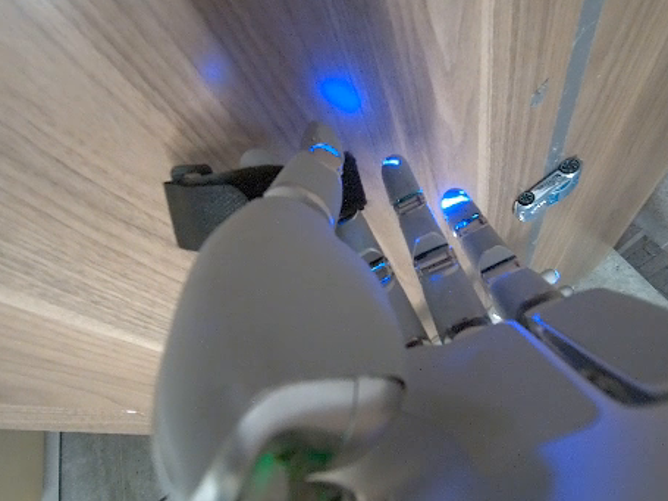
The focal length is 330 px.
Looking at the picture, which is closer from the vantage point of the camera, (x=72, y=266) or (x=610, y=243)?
(x=72, y=266)

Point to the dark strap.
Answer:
(213, 209)

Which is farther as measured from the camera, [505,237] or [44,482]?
[44,482]

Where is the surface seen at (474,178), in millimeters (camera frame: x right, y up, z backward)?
(118, 55, -279)

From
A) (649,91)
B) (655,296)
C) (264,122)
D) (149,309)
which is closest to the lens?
(264,122)

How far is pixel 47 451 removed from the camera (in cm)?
96.3

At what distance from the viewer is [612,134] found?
34.4 centimetres

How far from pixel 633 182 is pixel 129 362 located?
2.113 ft

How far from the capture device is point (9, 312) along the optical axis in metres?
0.16

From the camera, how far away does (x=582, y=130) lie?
309 millimetres

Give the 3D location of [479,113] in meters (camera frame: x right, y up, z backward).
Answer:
(0.100, 0.086, -0.230)

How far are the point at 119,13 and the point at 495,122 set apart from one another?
0.23m

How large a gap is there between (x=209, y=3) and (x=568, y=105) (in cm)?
28.2

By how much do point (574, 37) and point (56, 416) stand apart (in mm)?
437

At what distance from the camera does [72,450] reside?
100.7 cm

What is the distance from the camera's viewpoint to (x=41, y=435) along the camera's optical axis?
965mm

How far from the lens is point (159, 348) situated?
0.24 meters

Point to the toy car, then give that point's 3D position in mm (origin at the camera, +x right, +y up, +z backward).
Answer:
[546, 188], at (211, 56, -331)

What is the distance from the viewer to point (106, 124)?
0.427 ft
